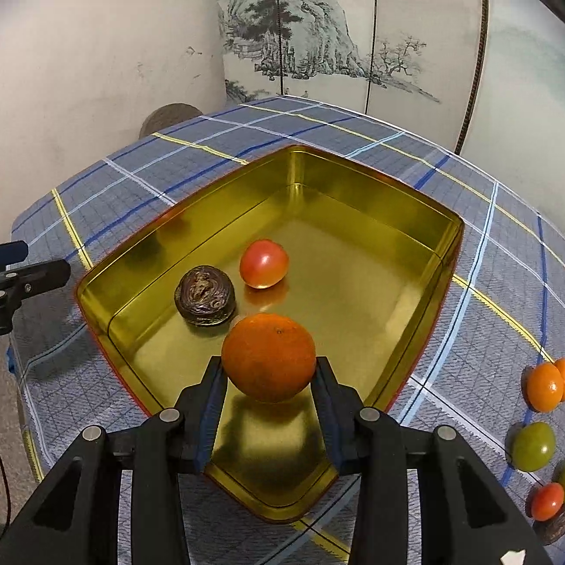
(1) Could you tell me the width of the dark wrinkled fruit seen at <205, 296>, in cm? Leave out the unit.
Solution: 4
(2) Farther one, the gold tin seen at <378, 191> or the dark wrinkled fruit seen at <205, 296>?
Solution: gold tin
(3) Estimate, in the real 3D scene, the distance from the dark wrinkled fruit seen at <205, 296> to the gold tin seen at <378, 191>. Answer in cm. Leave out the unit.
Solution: 17
